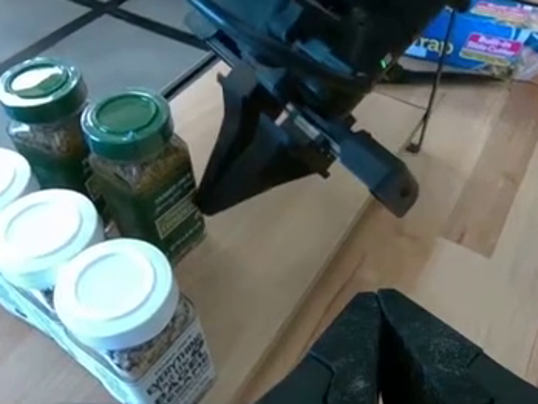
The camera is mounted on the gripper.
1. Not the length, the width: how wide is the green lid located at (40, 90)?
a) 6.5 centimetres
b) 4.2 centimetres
b) 4.2 centimetres
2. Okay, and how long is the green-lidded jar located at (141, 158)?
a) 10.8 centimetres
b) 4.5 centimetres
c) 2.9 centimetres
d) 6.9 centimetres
a) 10.8 centimetres
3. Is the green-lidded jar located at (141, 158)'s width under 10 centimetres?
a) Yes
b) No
a) Yes
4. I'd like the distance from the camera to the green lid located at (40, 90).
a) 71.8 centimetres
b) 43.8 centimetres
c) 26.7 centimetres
c) 26.7 centimetres
